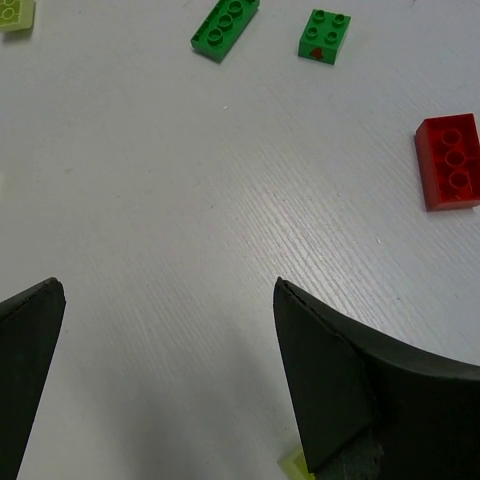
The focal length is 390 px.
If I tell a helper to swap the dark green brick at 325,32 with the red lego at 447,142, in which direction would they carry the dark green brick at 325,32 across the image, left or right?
right
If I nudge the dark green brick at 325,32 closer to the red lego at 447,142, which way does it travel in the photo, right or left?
right
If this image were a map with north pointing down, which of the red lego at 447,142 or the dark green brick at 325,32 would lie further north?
the red lego
